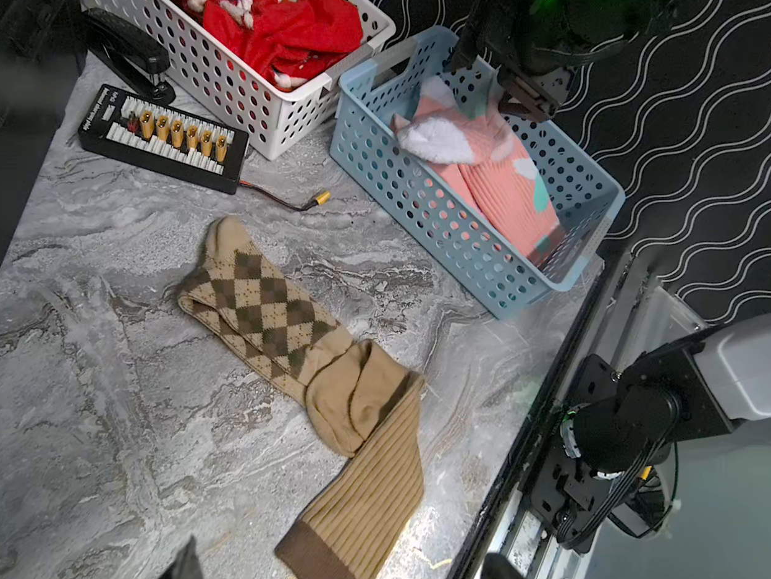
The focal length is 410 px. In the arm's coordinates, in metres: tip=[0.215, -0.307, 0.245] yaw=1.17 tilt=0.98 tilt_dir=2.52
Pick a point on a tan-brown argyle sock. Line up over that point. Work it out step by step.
Tan-brown argyle sock: at (342, 377)
Where the gripper would land: (243, 573)
Error right in the image ≈ 0.067 m
Error up in the image ≈ 0.142 m
Image right, in the arm's axes = (cos(yaw), sin(yaw)) = (cos(1.17), sin(1.17)) = (0.390, 0.921)
Image up, in the arm's axes = (-sin(yaw), cos(yaw)) = (-0.921, 0.390)
Move = error right · image right + error up · image up = 0.067 · (0.390, 0.921) + 0.142 · (-0.921, 0.390) = (-0.105, 0.117) m
New position = tip + move = (0.215, -0.307) + (-0.105, 0.117) = (0.110, -0.190) m
Distance to move = √((-0.105)² + 0.117²) = 0.157 m
Lined up before the move (within 0.02 m)? 0.157 ≥ 0.02, so no
